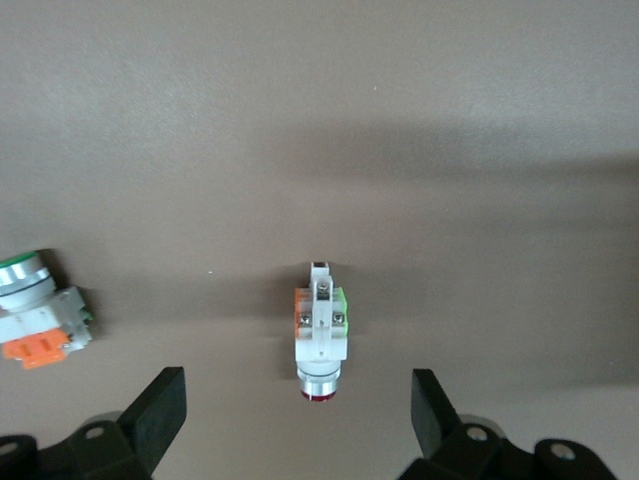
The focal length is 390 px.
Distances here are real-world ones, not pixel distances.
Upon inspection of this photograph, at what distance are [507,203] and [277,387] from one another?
20.0 centimetres

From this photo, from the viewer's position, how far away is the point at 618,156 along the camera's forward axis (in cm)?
24.5

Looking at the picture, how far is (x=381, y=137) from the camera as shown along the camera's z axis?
230 millimetres

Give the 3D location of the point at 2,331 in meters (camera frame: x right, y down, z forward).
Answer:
(-0.179, 0.049, 0.215)

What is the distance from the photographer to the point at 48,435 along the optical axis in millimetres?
269

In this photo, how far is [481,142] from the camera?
0.773ft

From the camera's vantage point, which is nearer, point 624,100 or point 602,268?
point 624,100

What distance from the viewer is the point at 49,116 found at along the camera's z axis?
211 millimetres

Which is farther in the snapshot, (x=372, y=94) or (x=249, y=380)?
(x=249, y=380)

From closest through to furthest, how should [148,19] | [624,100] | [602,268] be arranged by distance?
[148,19] → [624,100] → [602,268]

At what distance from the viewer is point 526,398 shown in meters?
0.295

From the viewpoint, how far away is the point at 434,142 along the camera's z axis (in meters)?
0.233

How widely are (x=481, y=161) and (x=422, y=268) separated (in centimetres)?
7.7

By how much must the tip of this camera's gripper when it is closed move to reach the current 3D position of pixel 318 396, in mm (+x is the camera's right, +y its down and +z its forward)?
(7, 33, 78)

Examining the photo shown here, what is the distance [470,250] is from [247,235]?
146mm

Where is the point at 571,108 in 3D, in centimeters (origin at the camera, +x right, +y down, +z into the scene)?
(15.2, -8.3, 23.4)

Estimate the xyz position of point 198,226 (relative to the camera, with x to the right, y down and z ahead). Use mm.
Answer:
(-76, -11, 236)

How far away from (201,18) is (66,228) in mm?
144

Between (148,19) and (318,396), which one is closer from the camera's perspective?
(148,19)

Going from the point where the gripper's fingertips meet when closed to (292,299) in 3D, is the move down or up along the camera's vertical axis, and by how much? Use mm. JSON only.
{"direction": "up", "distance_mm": 26}

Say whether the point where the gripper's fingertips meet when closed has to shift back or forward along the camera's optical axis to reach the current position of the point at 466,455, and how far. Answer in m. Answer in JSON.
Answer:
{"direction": "back", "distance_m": 0.068}

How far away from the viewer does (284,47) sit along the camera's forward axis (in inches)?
8.32

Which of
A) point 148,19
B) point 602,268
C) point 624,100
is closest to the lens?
point 148,19

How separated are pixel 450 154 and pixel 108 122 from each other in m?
0.200

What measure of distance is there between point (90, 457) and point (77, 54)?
0.663ft

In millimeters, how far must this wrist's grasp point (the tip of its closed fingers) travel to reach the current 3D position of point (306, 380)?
76

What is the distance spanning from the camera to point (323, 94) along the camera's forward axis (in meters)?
0.220
